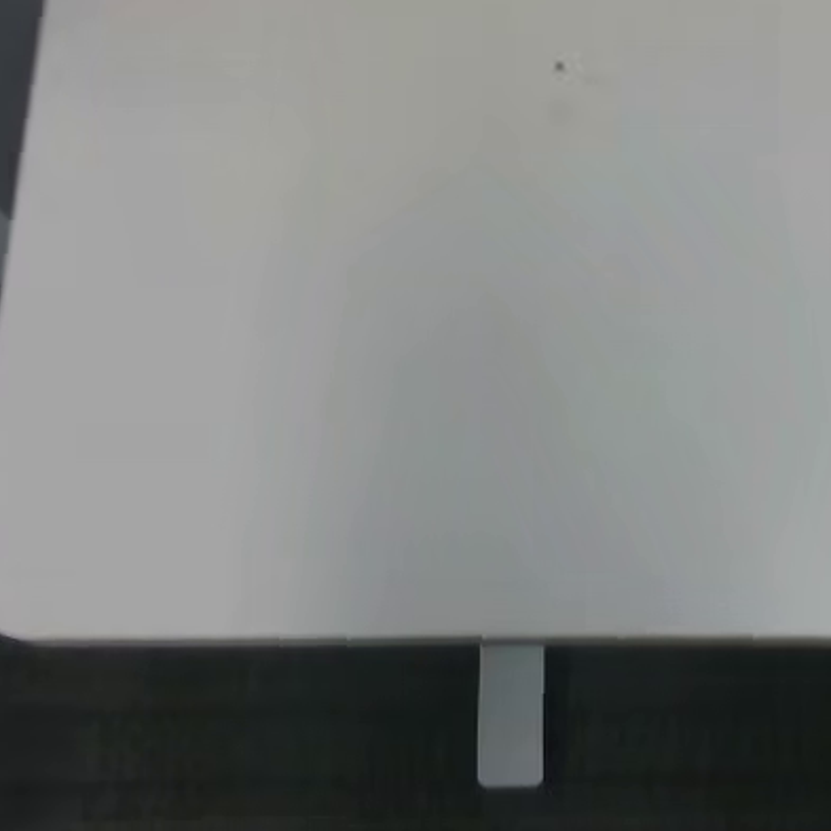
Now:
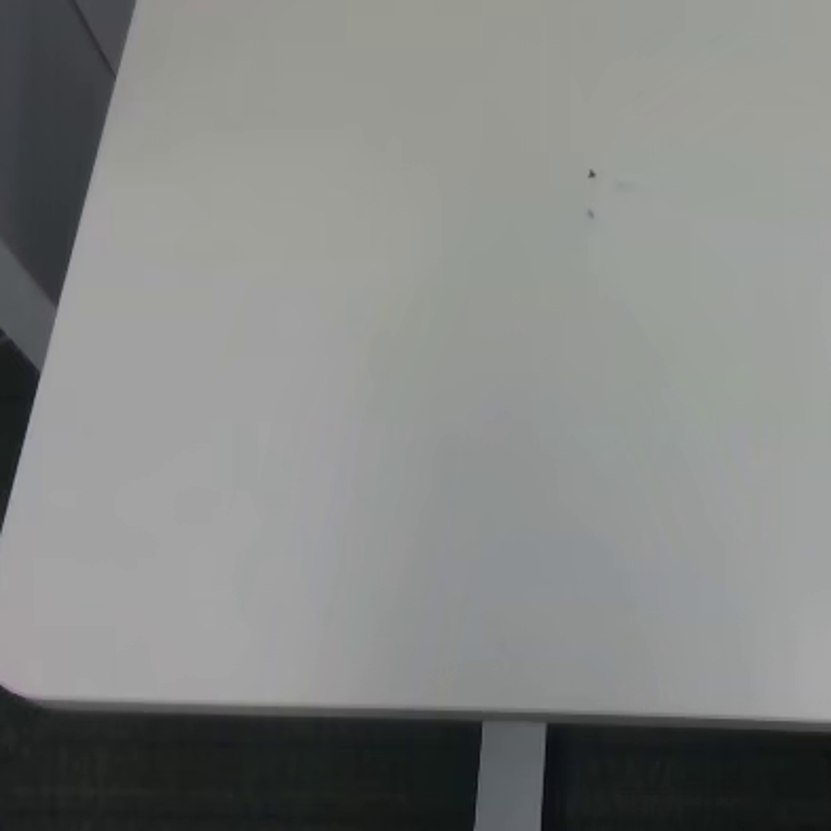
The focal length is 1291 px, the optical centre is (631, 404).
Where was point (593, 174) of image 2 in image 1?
[561, 65]
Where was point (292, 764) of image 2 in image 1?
[295, 659]
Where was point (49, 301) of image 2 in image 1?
[0, 214]
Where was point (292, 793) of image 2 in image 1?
[297, 688]
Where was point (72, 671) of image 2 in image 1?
[51, 610]
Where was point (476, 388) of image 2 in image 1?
[450, 303]
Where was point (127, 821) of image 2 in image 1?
[135, 720]
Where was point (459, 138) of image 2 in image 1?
[421, 34]
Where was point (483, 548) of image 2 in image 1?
[464, 471]
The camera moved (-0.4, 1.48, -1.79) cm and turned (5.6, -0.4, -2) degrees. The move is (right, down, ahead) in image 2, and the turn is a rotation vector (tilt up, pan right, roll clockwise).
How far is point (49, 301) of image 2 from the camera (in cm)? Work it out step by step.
Match in image 1: (0, 214)
Lens distortion: too large to triangulate
Estimated depth ≈ 72.2 cm
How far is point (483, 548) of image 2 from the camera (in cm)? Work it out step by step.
Match in image 1: (464, 471)
Lens distortion: small
Corrected for the turn = (464, 471) rotated by (-5.6, 0.4, 2) degrees = (467, 593)
Parallax in y = 593 − 548 = 45 px
Pixels from centre = 593 − 404 = 189 px
Depth = (focal length × move down − pixels from centre × move ahead) / parallax = (1291 × 1.48 − 189 × (-1.79)) / 45 = (1910.68 − (-338.31)) / 45 = 2248.99 / 45 = 50.0 cm
